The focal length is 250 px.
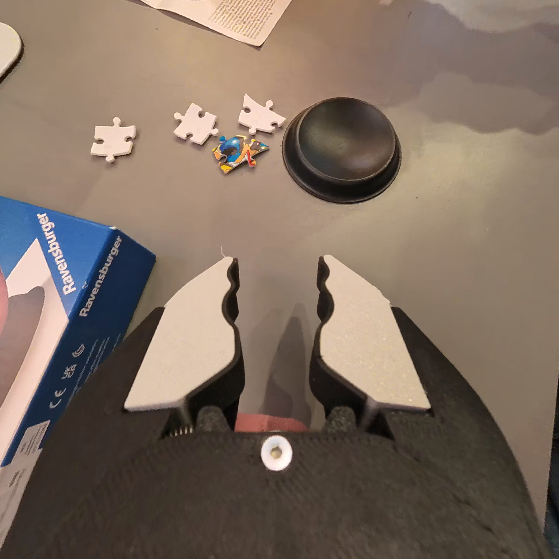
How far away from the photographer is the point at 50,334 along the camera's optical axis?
0.112 m

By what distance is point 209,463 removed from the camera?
48 mm

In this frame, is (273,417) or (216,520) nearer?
(216,520)

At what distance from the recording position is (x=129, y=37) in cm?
21.6

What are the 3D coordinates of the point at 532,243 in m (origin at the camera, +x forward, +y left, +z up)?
(0.180, -0.180, 0.026)

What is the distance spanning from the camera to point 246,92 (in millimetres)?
205

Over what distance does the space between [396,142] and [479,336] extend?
15.0cm

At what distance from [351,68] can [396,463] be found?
0.900 feet

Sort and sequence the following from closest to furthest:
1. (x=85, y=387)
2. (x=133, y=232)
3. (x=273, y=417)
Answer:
(x=85, y=387), (x=273, y=417), (x=133, y=232)

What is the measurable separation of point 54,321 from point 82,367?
30 millimetres

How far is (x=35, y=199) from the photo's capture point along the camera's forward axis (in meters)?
0.179

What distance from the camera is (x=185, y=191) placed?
0.603ft

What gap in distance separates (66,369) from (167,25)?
0.939 feet

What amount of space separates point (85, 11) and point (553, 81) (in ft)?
1.353

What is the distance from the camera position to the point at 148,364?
0.071 m

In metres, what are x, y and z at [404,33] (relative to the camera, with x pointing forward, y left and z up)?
(0.223, -0.111, 0.220)

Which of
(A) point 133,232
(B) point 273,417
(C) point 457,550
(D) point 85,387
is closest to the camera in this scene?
(C) point 457,550

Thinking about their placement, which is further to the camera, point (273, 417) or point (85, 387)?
point (273, 417)

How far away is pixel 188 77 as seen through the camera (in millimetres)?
208

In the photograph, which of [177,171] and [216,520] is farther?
[177,171]

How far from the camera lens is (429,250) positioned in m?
0.177

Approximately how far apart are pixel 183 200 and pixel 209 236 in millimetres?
35

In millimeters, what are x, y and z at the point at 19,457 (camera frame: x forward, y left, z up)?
(108, 112, -76)
